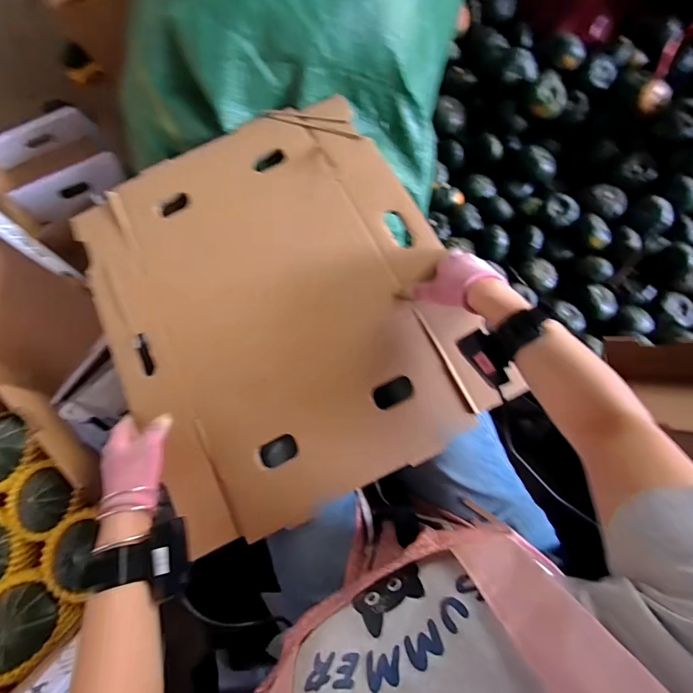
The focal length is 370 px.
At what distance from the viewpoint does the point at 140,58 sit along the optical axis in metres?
0.60

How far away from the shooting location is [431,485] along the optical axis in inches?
19.32

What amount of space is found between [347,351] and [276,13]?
1.677 ft

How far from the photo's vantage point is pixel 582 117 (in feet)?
3.02

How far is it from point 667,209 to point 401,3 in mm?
731

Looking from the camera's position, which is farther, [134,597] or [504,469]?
[504,469]

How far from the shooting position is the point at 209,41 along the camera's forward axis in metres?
0.56

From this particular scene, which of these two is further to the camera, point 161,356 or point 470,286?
point 161,356

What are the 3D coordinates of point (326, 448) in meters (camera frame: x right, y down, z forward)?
(-0.027, 0.138, 0.495)

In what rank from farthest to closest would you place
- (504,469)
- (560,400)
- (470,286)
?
(504,469)
(470,286)
(560,400)

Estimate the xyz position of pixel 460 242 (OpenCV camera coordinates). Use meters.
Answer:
(0.289, -0.264, 0.933)

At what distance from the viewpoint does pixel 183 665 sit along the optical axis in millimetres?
700

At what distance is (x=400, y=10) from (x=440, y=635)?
80.3 cm

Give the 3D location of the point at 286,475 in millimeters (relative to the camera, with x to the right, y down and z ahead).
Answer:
(-80, 170, 485)

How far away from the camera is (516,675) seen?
0.19m

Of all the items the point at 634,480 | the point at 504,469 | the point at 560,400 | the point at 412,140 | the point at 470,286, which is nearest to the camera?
the point at 634,480

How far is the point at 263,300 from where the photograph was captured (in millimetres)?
533

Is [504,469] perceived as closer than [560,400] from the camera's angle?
No

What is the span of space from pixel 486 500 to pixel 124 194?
28.29 inches

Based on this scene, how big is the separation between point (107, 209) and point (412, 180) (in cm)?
54.2

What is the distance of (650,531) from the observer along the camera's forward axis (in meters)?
0.22

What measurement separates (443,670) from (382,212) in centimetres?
52.1

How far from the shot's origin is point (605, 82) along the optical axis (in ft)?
2.91
